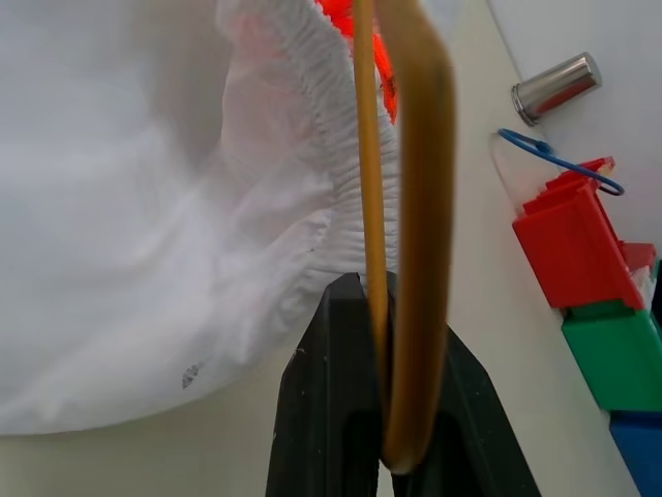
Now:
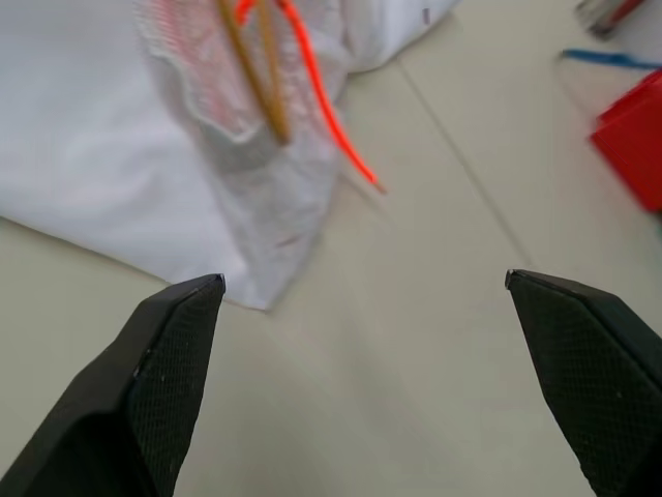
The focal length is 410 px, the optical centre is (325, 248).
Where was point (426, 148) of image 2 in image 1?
hidden
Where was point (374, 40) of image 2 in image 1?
hidden
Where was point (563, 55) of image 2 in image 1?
[498, 133]
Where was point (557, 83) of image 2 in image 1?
[490, 162]
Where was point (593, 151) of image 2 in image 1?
[516, 238]
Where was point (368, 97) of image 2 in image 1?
hidden
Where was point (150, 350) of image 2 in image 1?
on the gripper
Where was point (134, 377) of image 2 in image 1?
on the gripper
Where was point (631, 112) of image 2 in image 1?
[556, 210]
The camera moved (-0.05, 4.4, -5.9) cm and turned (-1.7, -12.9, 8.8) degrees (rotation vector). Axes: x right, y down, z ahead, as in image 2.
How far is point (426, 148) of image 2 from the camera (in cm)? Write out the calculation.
In image 1: hidden, so can't triangulate
Depth ≈ 32.2 cm
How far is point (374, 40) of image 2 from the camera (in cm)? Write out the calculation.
In image 1: hidden, so can't triangulate
Depth ≈ 31.1 cm
